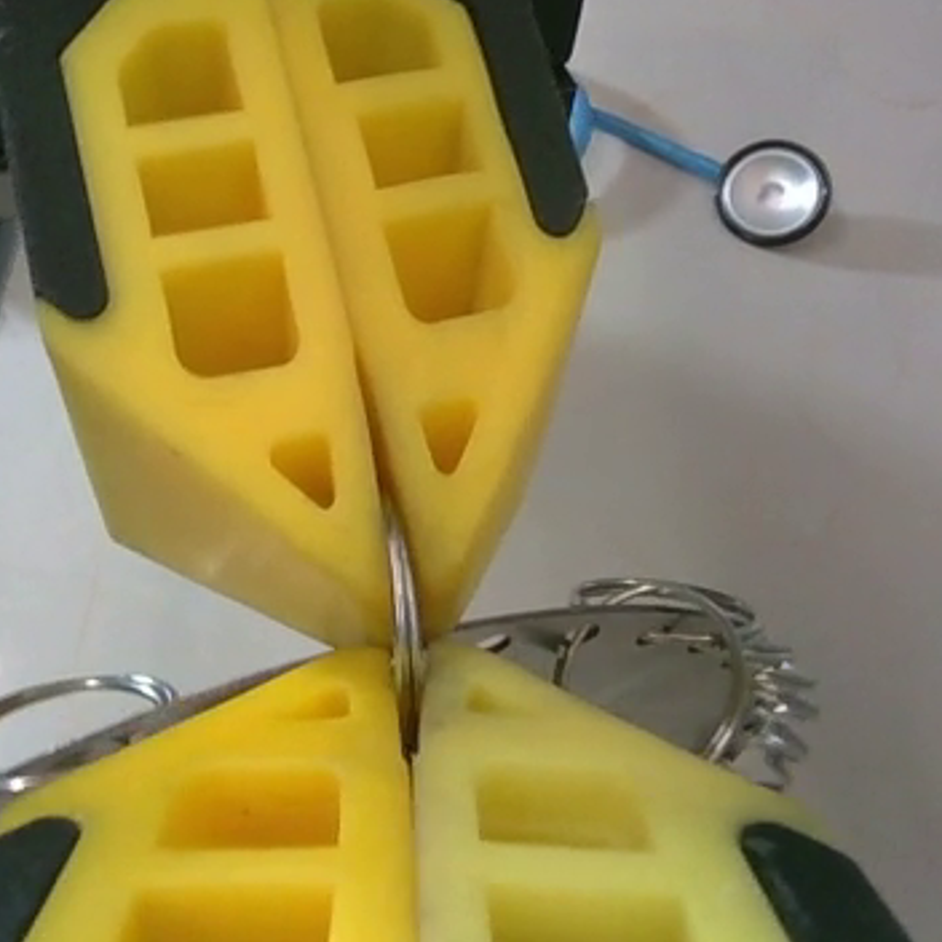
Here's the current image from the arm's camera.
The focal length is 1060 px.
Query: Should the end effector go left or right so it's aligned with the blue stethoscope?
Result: Right
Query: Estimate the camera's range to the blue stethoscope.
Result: Around 432 mm
